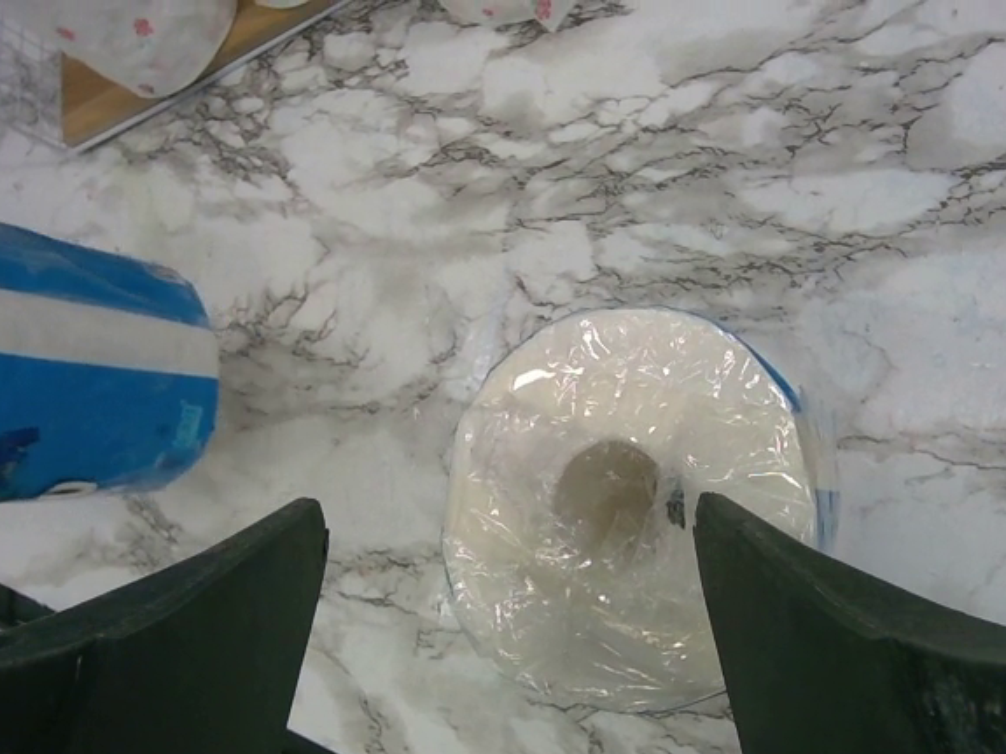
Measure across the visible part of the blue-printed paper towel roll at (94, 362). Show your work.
Physical span ≈ 9.4 cm
Edge pixels: (94, 251), (94, 488)
Span in pixels = 488 − 251 = 237 px
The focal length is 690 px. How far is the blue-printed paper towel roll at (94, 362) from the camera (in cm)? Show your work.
Distance from the camera = focal length × physical span ÷ span in pixels = 690 × 9.4 ÷ 237 = 27.4 cm
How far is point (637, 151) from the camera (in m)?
0.307
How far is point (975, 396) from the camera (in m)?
0.243
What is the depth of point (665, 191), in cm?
30.0
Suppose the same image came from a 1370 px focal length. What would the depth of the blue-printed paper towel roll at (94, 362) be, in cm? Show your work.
Distance from the camera = focal length × physical span ÷ span in pixels = 1370 × 9.4 ÷ 237 = 54.3 cm
